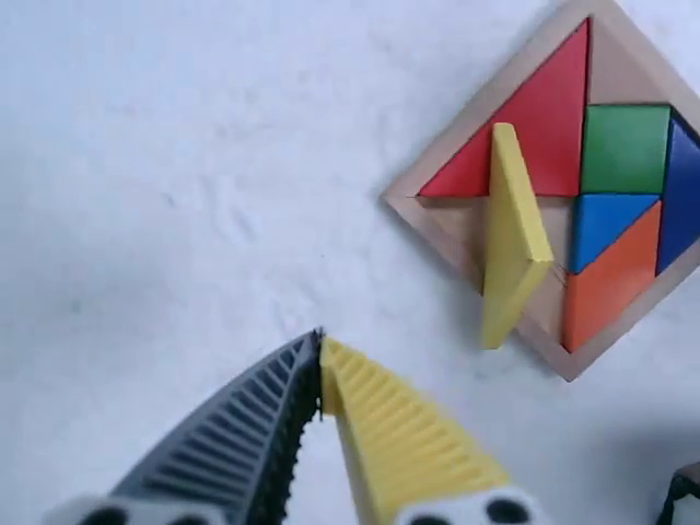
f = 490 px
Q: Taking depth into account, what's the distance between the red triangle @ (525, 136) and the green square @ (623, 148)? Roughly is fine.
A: 4 cm
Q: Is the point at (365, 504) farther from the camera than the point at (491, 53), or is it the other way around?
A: the point at (491, 53)
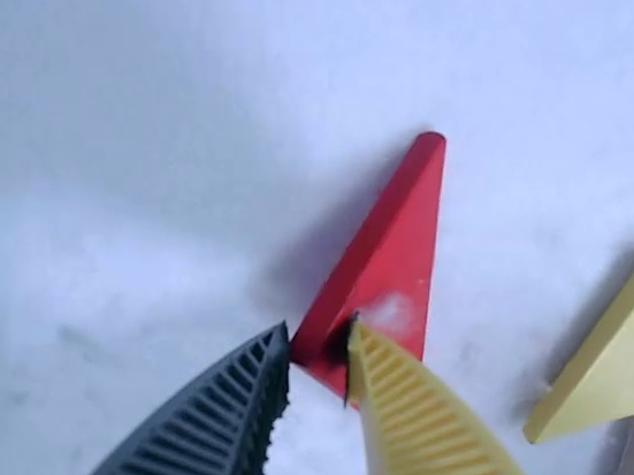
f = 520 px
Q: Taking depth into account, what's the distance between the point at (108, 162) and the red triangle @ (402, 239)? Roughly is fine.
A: 7 cm
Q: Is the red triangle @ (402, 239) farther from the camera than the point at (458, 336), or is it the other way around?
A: the point at (458, 336)
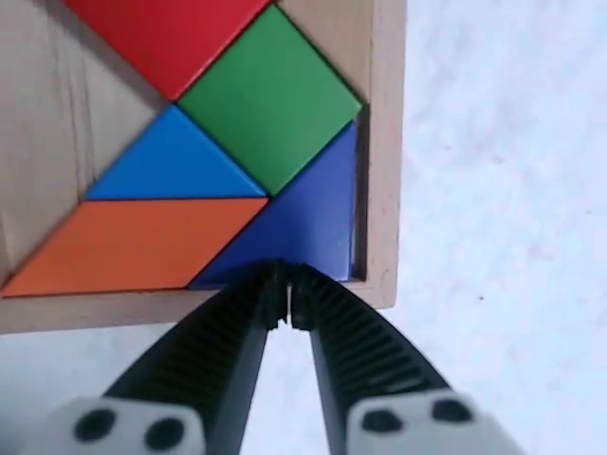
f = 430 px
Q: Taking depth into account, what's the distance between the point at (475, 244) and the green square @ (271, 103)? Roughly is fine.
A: 8 cm
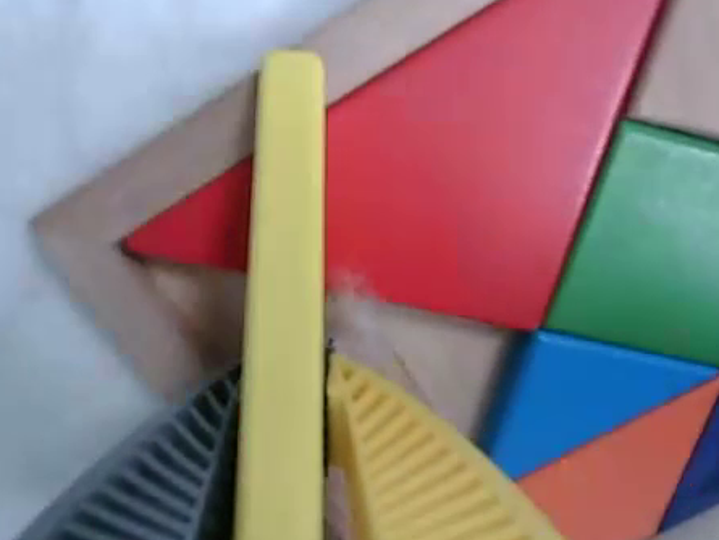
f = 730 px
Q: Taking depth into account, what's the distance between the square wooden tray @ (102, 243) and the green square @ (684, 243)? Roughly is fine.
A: 9 cm
